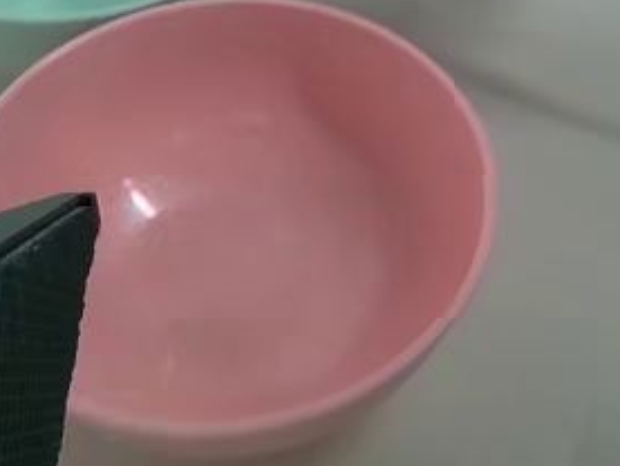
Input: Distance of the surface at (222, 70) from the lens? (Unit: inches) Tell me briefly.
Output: 10.5 inches from the camera.
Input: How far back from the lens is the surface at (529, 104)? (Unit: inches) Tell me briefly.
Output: Looks like 11.7 inches.
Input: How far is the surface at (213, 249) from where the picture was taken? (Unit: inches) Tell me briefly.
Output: Estimated at 10.4 inches.
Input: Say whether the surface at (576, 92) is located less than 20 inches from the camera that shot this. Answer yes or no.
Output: Yes
